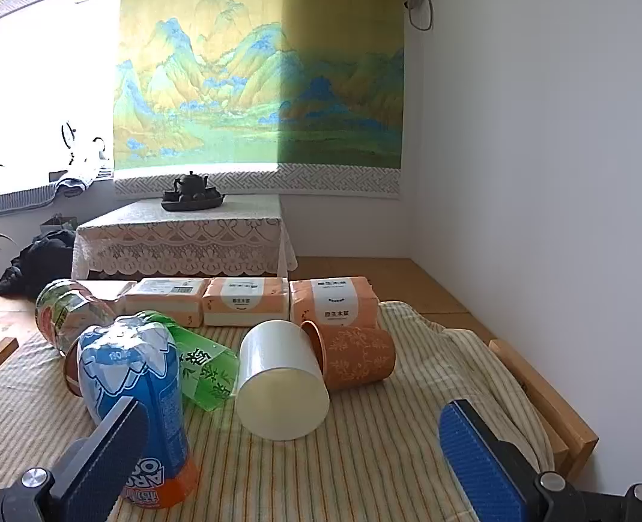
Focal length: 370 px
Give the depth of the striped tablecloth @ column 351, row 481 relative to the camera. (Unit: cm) 24.1
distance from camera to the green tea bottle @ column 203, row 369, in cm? 29.0
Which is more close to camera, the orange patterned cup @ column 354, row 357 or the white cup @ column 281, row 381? white cup
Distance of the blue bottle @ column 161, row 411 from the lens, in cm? 18.5
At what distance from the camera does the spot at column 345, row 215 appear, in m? 1.890
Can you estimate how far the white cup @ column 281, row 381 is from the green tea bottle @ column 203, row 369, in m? 0.073
